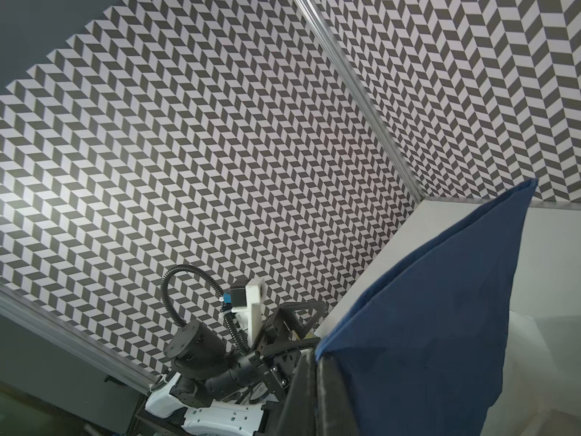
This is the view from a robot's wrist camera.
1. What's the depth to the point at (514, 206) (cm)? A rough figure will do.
Approximately 12 centimetres
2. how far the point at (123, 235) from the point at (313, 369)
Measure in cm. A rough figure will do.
Approximately 71 centimetres
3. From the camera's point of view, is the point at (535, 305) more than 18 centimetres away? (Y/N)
Y
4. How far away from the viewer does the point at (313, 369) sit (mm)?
Approximately 80 millimetres
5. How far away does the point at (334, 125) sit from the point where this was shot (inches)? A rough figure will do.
Approximately 31 inches
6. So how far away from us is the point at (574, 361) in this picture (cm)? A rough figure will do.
Approximately 23 centimetres
